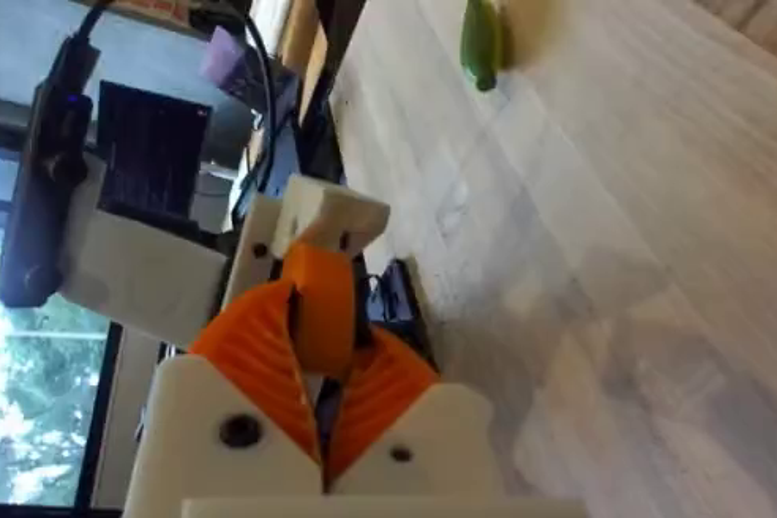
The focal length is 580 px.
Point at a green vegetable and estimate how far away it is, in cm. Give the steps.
Location: (482, 52)
Opposite edges: (461, 43), (502, 47)
Apparent span = sqrt((502 - 461)^2 + (47 - 43)^2) = 41 px
True span: about 3.0 cm
Depth = focal length * true span / apparent span = 580 * 3.0 / 41 = 42.4 cm
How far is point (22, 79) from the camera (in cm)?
293.5
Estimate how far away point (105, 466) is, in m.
2.95
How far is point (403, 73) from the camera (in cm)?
63.6
